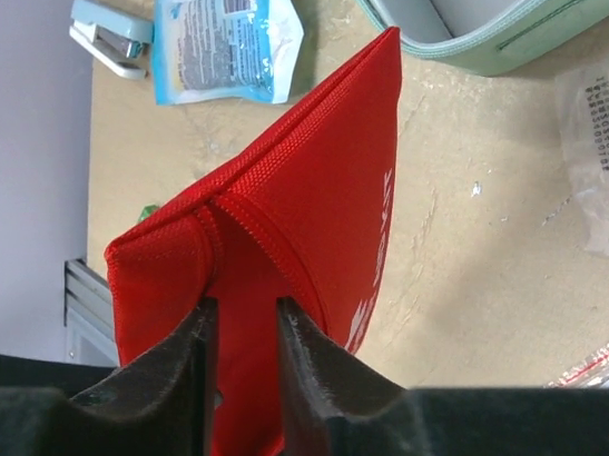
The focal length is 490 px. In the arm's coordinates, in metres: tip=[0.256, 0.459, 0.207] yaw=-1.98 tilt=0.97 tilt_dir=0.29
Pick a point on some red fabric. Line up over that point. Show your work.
Red fabric: pixel (273, 231)
Going straight down, the gripper lands at: (247, 304)
Error right in the image ≈ 0.014 m
Error up in the image ≈ 0.026 m
Image right, in the arm's axes = (cos(yaw), sin(yaw)) = (cos(-1.98), sin(-1.98)) = (-0.398, -0.917)
Image up, in the arm's axes = (-sin(yaw), cos(yaw)) = (0.917, -0.398)
Move = error right * image right + error up * image up = 0.014 * (-0.398, -0.917) + 0.026 * (0.917, -0.398) = (0.018, -0.023) m
Target = tip + move = (0.256, 0.459) + (0.018, -0.023) = (0.274, 0.436) m
Length of the move = sqrt(0.018^2 + (-0.023)^2) = 0.029 m
Lined up already (within 0.02 m)? 0.029 >= 0.02, so no
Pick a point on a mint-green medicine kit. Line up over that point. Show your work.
Mint-green medicine kit: pixel (460, 39)
Going straight down, the gripper lands at: (247, 304)
Error right in the image ≈ 0.020 m
Error up in the image ≈ 0.090 m
Image right, in the arm's axes = (cos(yaw), sin(yaw)) = (cos(-1.98), sin(-1.98)) = (-0.398, -0.917)
Image up, in the arm's axes = (-sin(yaw), cos(yaw)) = (0.917, -0.398)
Move = error right * image right + error up * image up = 0.020 * (-0.398, -0.917) + 0.090 * (0.917, -0.398) = (0.075, -0.054) m
Target = tip + move = (0.256, 0.459) + (0.075, -0.054) = (0.331, 0.405) m
Length of the move = sqrt(0.075^2 + (-0.054)^2) = 0.092 m
Lined up already (within 0.02 m)? 0.092 >= 0.02, so no
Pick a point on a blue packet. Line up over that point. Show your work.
Blue packet: pixel (227, 26)
Going straight down, the gripper lands at: (247, 304)
Error right in the image ≈ -0.171 m
Error up in the image ≈ 0.135 m
Image right, in the arm's axes = (cos(yaw), sin(yaw)) = (cos(-1.98), sin(-1.98)) = (-0.398, -0.917)
Image up, in the arm's axes = (-sin(yaw), cos(yaw)) = (0.917, -0.398)
Move = error right * image right + error up * image up = -0.171 * (-0.398, -0.917) + 0.135 * (0.917, -0.398) = (0.192, 0.103) m
Target = tip + move = (0.256, 0.459) + (0.192, 0.103) = (0.448, 0.562) m
Length of the move = sqrt(0.192^2 + 0.103^2) = 0.218 m
Lined up already (within 0.02 m)? 0.218 >= 0.02, so no
